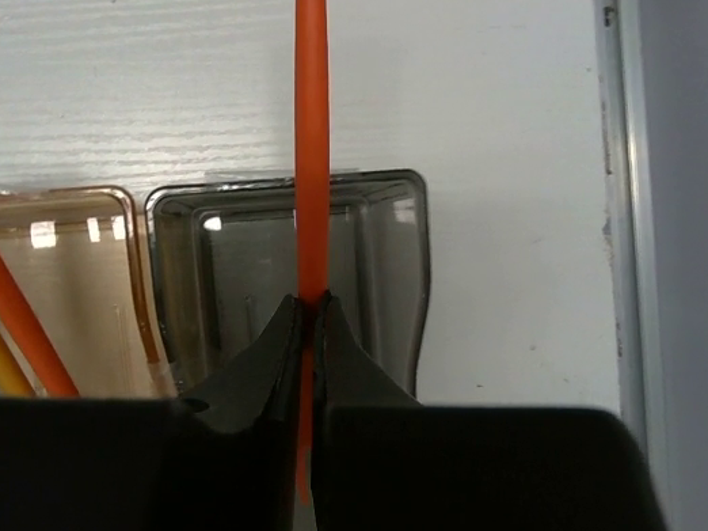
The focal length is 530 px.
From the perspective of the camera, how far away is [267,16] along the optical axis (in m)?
0.21

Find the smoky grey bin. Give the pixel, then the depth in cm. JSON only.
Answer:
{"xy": [406, 255], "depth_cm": 17.3}

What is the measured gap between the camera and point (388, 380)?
0.09m

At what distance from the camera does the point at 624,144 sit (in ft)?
0.86

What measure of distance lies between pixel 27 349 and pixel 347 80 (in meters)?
0.15

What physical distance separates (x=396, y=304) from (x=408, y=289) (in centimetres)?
1.9

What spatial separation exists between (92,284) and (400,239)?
0.12m

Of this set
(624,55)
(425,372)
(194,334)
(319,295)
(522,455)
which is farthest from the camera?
(624,55)

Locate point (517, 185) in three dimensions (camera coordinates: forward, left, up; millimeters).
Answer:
(230, -70, 35)

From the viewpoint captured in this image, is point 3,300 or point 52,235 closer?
point 3,300

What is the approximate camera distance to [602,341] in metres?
0.24

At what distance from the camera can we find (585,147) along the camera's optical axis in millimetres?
234

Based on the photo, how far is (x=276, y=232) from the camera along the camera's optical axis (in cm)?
21.2

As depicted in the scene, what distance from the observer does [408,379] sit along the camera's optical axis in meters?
0.18

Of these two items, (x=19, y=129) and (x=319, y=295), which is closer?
(x=319, y=295)

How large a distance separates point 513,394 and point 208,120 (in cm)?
17.4

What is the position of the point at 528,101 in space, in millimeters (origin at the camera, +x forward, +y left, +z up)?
(228, -75, 71)

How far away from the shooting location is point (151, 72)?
0.20m

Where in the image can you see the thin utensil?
(312,80)
